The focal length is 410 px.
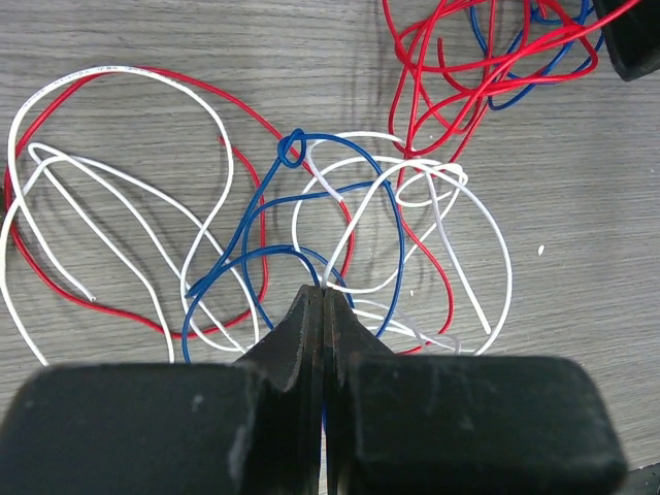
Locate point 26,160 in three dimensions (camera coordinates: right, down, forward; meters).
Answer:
(-0.112, -0.033, 0.147)

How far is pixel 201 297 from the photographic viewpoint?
0.587 feet

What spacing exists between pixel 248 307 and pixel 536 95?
17.3 centimetres

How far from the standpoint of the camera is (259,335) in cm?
19.3

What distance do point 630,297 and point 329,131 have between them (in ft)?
0.735

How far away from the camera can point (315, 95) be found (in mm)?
168

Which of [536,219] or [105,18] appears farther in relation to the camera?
[536,219]

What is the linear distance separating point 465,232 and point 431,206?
0.083 feet

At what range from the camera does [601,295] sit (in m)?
0.248

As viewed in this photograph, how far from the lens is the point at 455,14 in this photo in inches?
6.88

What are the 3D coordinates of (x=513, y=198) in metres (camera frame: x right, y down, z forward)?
(0.095, -0.027, 0.210)

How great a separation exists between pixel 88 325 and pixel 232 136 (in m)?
0.100

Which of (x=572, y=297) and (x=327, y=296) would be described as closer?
(x=327, y=296)

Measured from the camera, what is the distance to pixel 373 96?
175 mm

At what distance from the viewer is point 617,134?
0.217m

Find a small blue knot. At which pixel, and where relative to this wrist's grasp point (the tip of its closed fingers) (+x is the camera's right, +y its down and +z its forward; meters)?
(293, 151), offset (-0.012, -0.060, 0.021)

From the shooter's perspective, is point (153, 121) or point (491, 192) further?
point (491, 192)

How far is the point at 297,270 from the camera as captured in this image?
189mm
